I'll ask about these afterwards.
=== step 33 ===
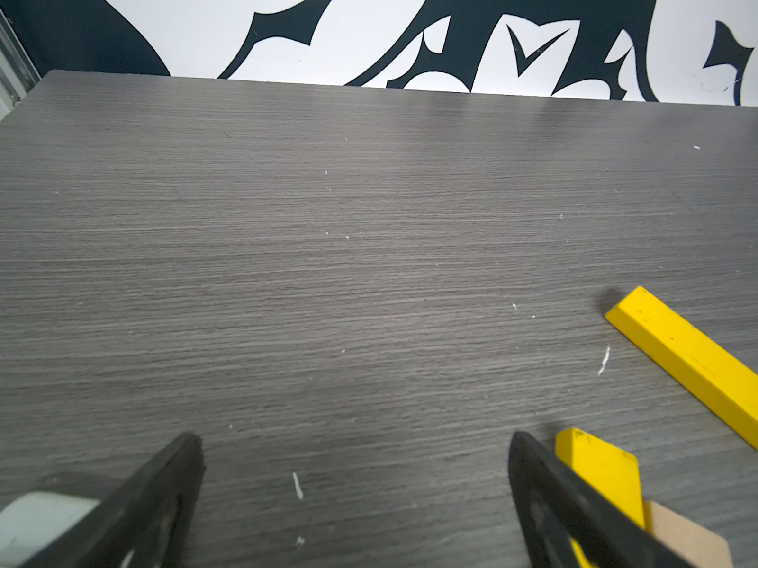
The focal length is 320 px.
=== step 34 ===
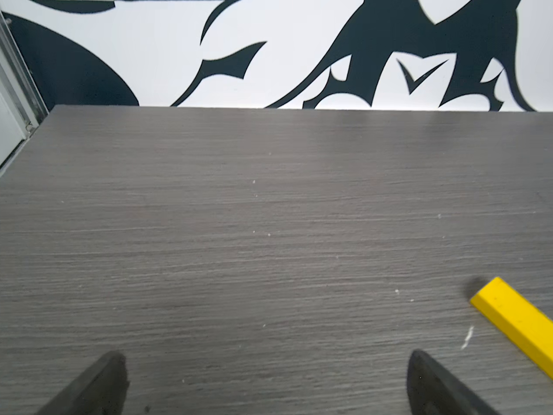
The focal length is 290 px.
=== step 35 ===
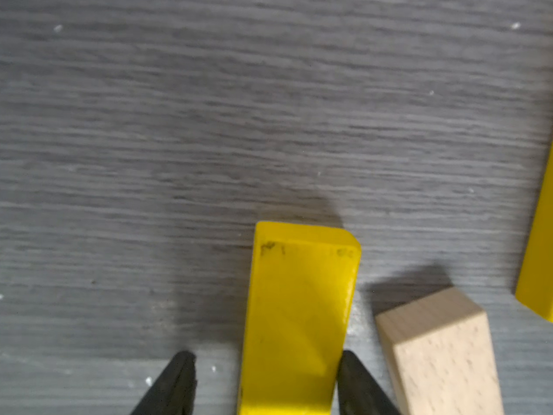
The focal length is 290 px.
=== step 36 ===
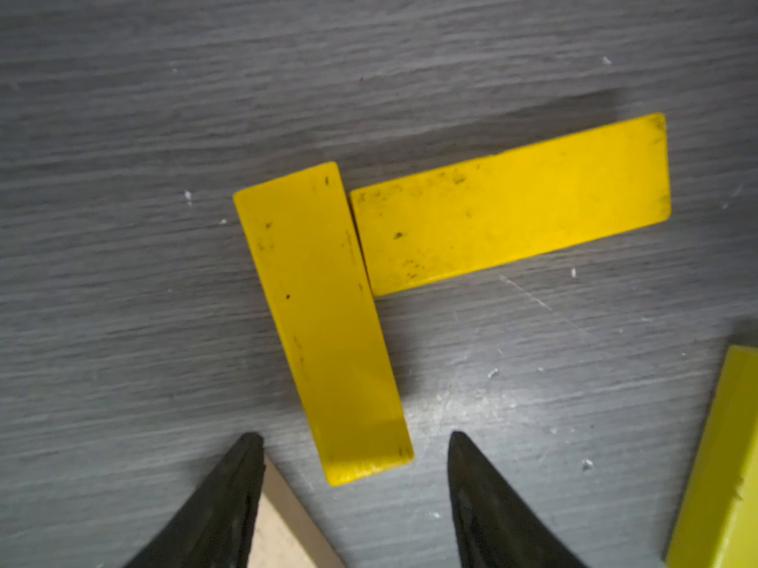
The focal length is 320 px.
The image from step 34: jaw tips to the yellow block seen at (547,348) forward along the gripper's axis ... 7.8 centimetres
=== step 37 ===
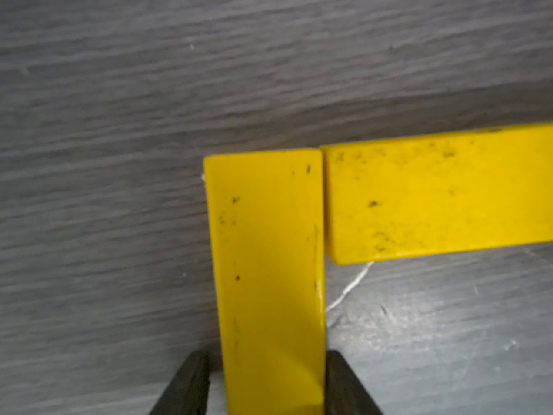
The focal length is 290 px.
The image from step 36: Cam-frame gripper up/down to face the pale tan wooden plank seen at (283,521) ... down
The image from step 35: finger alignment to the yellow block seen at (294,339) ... right: 0.9 centimetres, up: 2.3 centimetres
